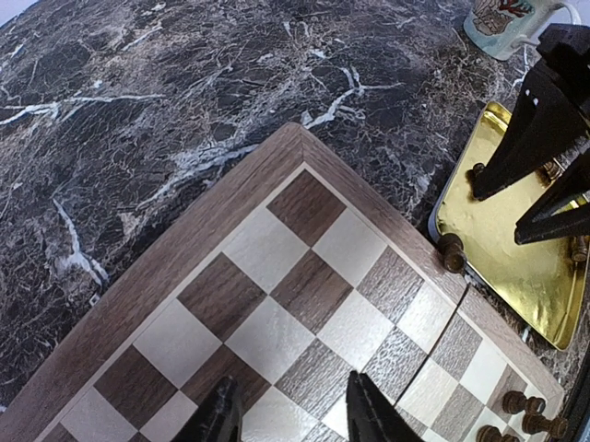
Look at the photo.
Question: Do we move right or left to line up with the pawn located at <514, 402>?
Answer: It's right for the pawn located at <514, 402>.

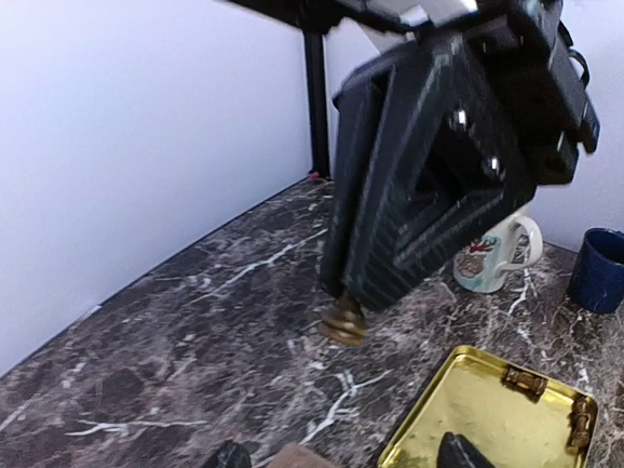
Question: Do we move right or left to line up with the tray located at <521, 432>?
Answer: It's right for the tray located at <521, 432>.

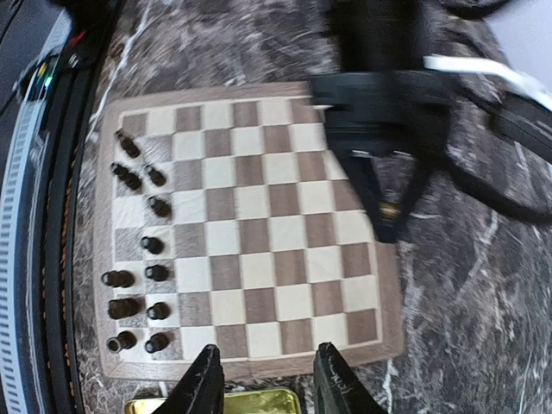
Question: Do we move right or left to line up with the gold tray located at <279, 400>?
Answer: It's right for the gold tray located at <279, 400>.

